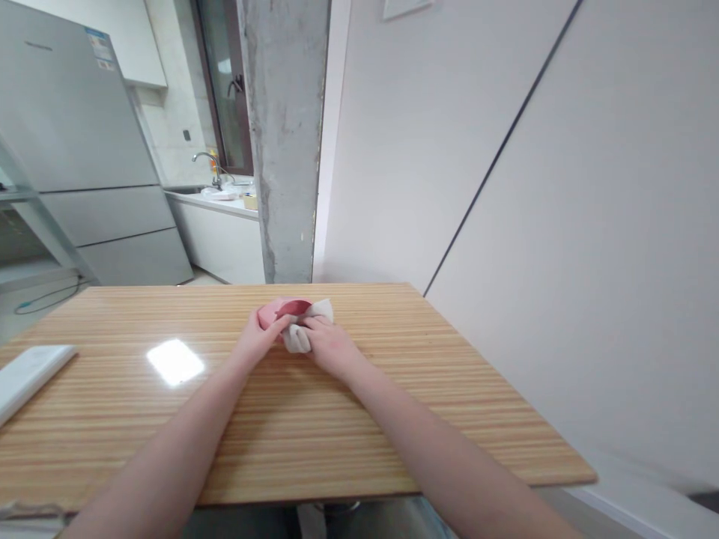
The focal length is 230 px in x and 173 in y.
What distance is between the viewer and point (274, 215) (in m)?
0.759

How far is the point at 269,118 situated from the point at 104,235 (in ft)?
3.939

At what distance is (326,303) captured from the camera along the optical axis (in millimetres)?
413

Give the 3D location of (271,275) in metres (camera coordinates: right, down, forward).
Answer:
(-0.388, 0.038, 0.966)

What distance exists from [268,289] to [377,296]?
278mm

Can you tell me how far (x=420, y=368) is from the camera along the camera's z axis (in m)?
0.424

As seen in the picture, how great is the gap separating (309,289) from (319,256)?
265 millimetres

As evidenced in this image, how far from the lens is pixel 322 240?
2.547 ft

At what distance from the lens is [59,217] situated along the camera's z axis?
779mm

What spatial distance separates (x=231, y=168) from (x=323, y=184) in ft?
5.533

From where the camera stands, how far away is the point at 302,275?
0.845 m

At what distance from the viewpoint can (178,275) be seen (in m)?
1.380

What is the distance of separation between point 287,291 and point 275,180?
457 millimetres

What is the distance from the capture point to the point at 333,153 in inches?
23.61

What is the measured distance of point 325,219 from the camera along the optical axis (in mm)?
730

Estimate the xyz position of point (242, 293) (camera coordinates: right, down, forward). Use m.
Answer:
(-0.293, 0.082, 0.537)

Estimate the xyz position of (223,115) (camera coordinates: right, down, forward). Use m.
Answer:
(-0.972, -1.493, 1.472)

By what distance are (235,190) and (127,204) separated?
0.588 metres
